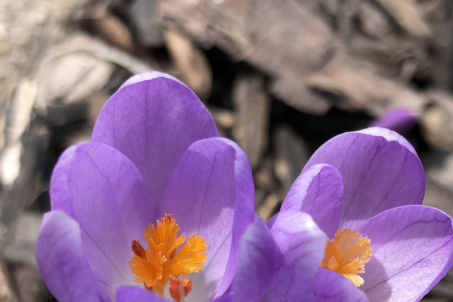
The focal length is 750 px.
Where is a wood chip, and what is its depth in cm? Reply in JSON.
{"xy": [251, 116], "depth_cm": 20.0}
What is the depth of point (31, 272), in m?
0.17
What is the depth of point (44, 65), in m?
0.20
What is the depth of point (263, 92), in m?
0.20
